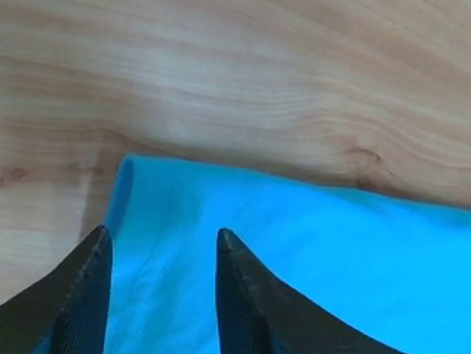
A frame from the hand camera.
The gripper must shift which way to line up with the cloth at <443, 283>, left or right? right
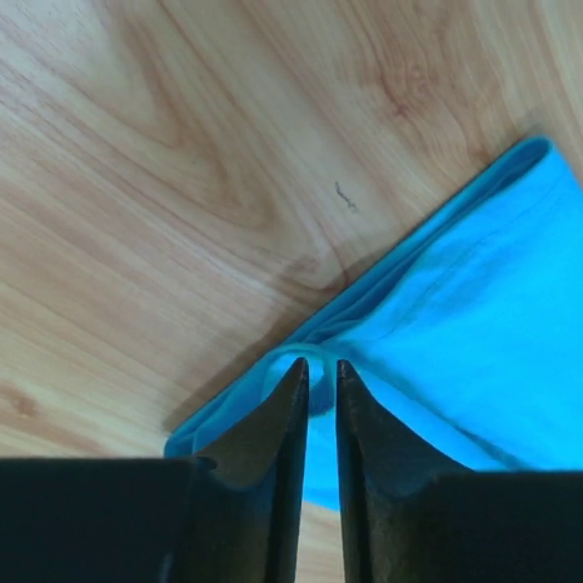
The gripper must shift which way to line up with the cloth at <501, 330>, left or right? right
